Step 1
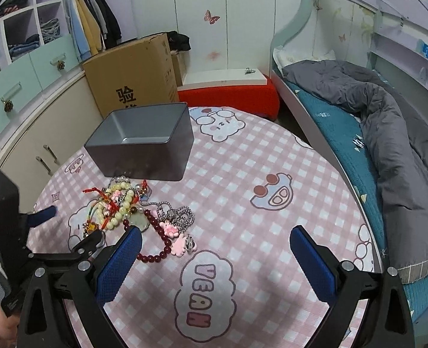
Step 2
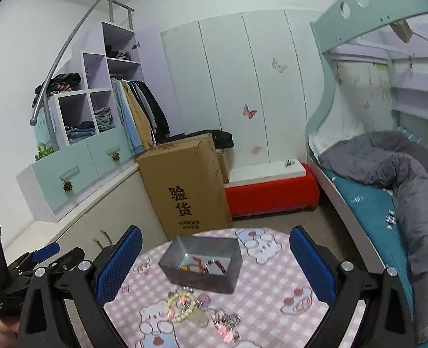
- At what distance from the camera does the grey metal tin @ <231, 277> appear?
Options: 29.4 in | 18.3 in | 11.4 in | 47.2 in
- 11.4 in
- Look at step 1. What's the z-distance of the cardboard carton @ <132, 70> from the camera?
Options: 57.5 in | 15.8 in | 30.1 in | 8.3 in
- 30.1 in
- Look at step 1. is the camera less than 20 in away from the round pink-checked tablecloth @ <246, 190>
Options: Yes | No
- Yes
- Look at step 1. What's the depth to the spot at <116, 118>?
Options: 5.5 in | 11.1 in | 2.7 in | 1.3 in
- 11.1 in
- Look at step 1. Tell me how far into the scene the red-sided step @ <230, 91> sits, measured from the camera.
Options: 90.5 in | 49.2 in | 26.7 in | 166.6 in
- 49.2 in
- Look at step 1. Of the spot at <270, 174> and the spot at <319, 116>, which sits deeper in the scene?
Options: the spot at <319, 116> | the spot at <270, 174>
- the spot at <319, 116>
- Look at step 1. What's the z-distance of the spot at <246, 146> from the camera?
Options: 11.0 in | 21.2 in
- 11.0 in
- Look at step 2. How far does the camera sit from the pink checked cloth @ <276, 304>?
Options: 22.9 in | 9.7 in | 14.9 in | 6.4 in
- 9.7 in
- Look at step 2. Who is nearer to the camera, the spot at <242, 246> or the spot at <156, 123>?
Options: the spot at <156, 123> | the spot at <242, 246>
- the spot at <242, 246>
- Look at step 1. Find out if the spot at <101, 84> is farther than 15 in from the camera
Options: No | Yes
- Yes
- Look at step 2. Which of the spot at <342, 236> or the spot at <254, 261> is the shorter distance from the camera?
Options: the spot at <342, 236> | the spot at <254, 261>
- the spot at <254, 261>
